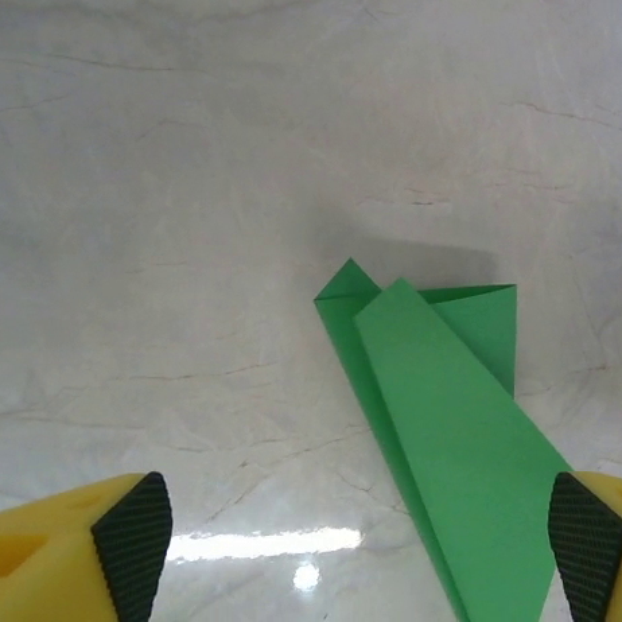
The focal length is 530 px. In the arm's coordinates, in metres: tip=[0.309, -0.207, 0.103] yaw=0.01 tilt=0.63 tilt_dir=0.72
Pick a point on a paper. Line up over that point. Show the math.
Paper: at (428, 356)
Spot straight below the gripper: (224, 397)
Offset right in the image ≈ 0.055 m
Offset up in the image ≈ 0.013 m
Image right, in the arm's axes = (cos(yaw), sin(yaw)) = (cos(0.01), sin(0.01)) = (1.000, 0.010)
Image up, in the arm's axes = (-sin(yaw), cos(yaw)) = (-0.010, 1.000)
Move = offset right × image right + offset up × image up = 0.055 × (1.000, 0.010) + 0.013 × (-0.010, 1.000) = (0.055, 0.014) m
Target = tip + move = (0.309, -0.207) + (0.055, 0.014) = (0.364, -0.193) m
Distance to move = √(0.055² + 0.014²) = 0.057 m
Lined up before the move (within 0.02 m)? 0.057 ≥ 0.02, so no
